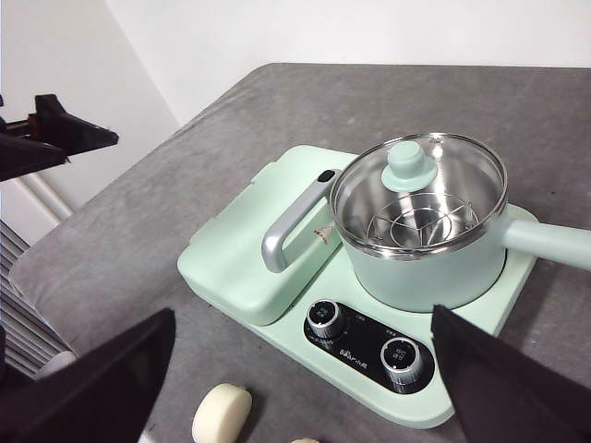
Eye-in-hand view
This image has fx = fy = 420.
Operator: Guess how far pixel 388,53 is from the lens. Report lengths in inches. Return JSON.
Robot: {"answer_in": 33.7}
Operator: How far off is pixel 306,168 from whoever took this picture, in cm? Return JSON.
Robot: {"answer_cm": 55.1}
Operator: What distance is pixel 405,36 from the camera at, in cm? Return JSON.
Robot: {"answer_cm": 80.4}
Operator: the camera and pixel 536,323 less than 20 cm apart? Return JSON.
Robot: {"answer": false}
